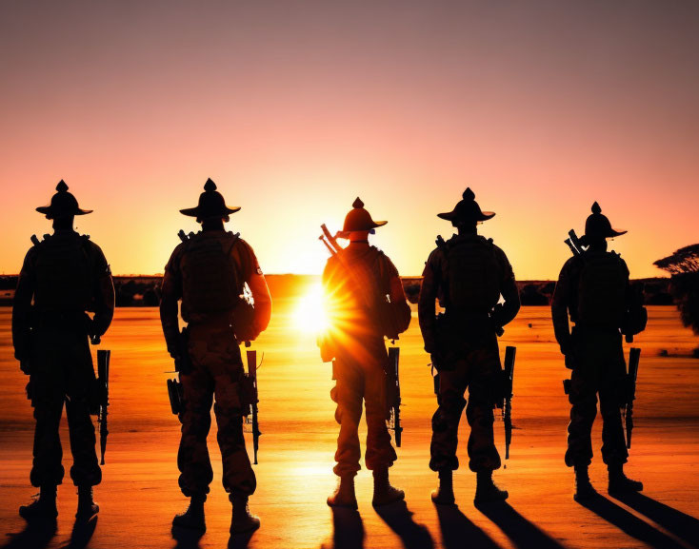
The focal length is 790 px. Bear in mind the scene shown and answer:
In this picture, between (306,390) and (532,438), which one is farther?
(306,390)

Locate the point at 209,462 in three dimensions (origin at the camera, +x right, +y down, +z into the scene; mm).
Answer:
(-1084, 1455, 6047)

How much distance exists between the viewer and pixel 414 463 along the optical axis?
901cm

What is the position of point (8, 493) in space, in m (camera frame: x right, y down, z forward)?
(-3.09, 1.98, 7.07)

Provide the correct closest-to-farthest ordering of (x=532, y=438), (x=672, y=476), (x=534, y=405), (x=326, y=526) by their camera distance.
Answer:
(x=326, y=526)
(x=672, y=476)
(x=532, y=438)
(x=534, y=405)

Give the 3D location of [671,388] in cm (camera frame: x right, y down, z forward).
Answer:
(725, 257, 1775)

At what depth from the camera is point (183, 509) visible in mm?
6507

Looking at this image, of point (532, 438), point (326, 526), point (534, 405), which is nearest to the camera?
point (326, 526)

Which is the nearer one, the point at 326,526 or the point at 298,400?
the point at 326,526

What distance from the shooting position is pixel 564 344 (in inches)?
274

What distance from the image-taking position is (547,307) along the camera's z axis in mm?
69169

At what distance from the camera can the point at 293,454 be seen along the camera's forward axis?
1031 centimetres

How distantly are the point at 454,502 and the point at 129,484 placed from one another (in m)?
3.15

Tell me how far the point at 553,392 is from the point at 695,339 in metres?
19.3

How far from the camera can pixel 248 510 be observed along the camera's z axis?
5949 mm

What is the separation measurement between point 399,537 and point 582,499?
191 centimetres

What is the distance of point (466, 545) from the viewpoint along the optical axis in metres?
5.37

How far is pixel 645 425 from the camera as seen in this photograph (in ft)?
43.0

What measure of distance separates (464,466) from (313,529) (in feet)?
11.4

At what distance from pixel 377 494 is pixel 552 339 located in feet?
89.4

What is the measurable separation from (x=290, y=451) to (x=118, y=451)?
2388mm

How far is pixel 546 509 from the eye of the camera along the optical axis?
6346 millimetres

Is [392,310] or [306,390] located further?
[306,390]
